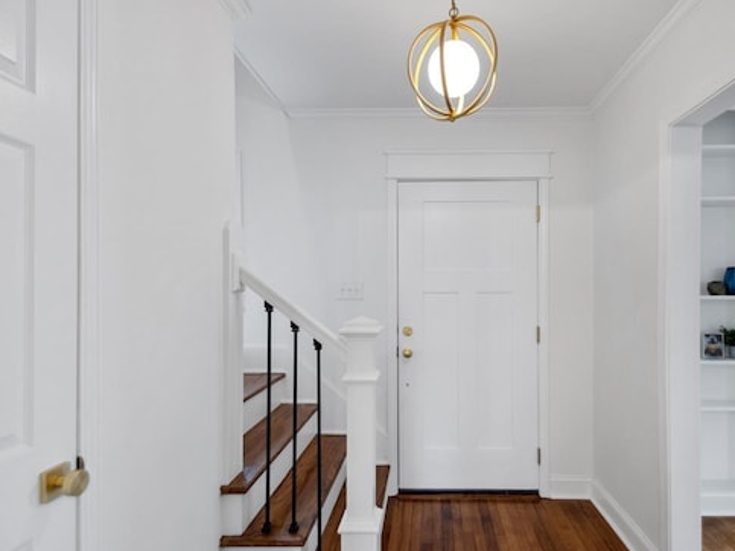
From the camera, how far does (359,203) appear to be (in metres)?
3.17

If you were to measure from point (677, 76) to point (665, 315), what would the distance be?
1.03m

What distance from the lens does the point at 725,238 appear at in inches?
111

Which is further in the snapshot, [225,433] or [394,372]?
[394,372]

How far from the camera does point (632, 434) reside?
2363mm

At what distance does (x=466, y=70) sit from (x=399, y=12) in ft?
2.34

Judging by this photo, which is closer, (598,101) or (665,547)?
(665,547)

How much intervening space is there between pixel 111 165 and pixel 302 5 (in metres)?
1.20

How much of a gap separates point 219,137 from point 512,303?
202cm

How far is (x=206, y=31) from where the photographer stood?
1793 mm

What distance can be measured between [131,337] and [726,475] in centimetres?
341

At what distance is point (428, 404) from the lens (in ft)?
10.1

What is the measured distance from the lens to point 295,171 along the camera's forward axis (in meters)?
3.23

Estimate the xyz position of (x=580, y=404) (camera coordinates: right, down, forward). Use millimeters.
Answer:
(1388, 836, 2984)

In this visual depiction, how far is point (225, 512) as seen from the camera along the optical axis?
1822 mm

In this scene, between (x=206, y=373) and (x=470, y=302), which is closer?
(x=206, y=373)

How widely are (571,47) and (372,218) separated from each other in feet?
4.90

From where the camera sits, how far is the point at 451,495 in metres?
3.02

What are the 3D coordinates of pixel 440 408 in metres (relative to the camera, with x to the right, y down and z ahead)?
(0.48, 0.87, 3.07)

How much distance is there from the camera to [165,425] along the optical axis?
147 cm

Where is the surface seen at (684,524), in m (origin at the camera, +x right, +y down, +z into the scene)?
(1.38, 1.09, 1.95)
